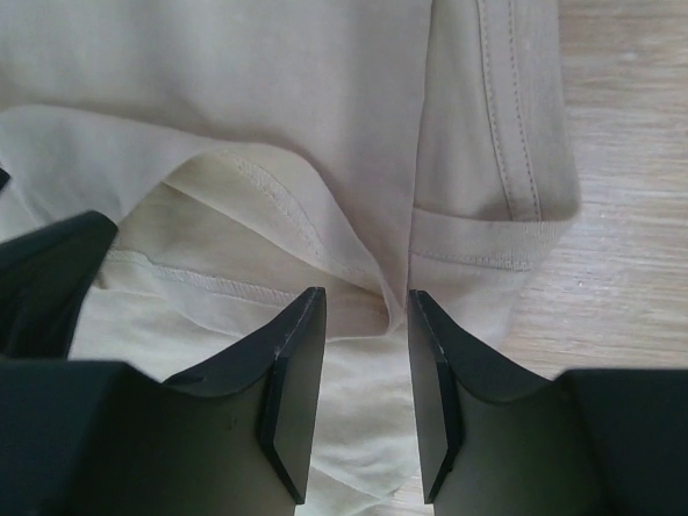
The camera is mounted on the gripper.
(1) Is the cloth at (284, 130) to the gripper's left or to its right?
[1] right
[2] left
Solution: [2]
